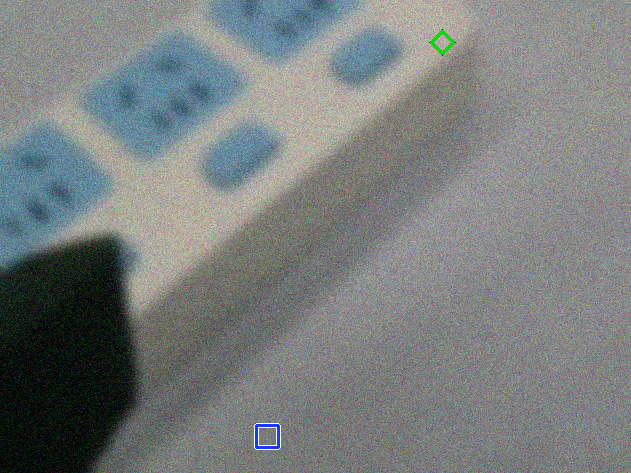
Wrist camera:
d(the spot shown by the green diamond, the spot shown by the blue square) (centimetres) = 10.6
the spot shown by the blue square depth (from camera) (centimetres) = 16.0
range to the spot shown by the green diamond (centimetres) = 17.5
